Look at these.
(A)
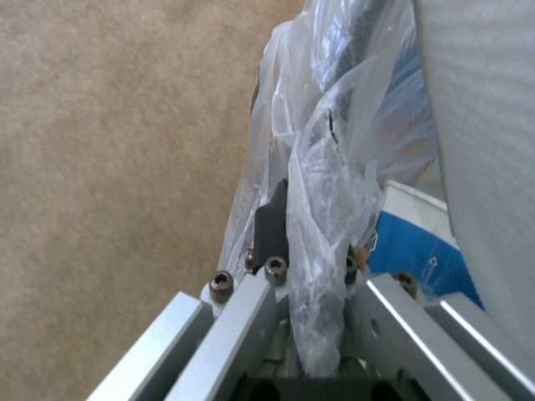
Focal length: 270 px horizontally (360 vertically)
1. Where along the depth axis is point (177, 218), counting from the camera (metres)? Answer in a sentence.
Point (177, 218) has a depth from the camera of 0.442 m.
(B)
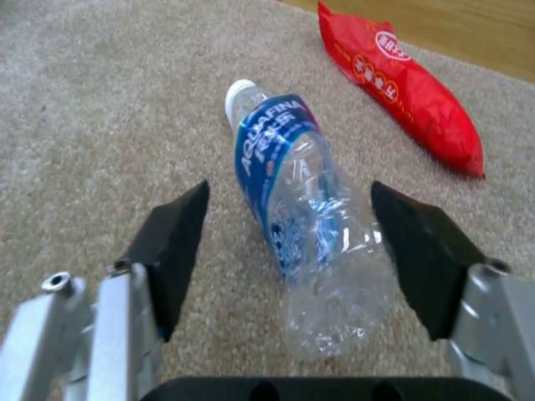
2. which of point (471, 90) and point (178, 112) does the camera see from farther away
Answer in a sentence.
From the camera's viewpoint, the farther of point (471, 90) and point (178, 112) is point (471, 90).
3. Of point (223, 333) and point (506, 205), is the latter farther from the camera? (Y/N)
Y
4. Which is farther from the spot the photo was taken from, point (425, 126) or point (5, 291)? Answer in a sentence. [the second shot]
Ranking point (425, 126) and point (5, 291) by depth, the farther comes out as point (425, 126).
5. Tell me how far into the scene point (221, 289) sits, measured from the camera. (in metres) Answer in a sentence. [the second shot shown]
The distance between the lens and point (221, 289) is 0.151 m.
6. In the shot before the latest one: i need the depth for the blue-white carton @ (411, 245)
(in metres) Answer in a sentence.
The camera is separated from the blue-white carton @ (411, 245) by 0.220 m.
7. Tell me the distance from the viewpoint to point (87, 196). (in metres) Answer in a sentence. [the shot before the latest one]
The camera sees point (87, 196) at a depth of 0.423 m.
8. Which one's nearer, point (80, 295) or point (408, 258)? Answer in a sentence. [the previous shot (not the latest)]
Comparing point (80, 295) with point (408, 258), the nearer to the camera is point (408, 258).
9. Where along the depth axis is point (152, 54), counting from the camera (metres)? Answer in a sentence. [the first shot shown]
Point (152, 54) has a depth from the camera of 0.578 m.
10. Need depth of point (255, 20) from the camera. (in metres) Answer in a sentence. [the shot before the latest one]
Point (255, 20) is at a depth of 0.711 m.
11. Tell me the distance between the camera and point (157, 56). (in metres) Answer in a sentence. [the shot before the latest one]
Point (157, 56) has a depth from the camera of 0.579 m.
